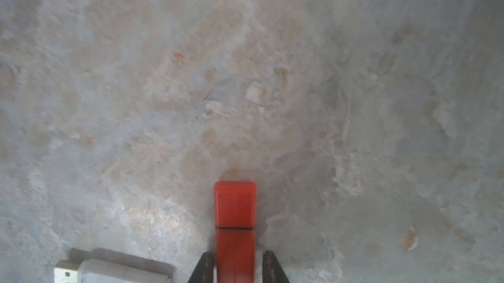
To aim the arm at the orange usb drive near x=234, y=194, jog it 2 mm left and 35 mm up.
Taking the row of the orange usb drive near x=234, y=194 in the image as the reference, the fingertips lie below it.
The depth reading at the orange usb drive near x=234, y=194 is 81 mm.
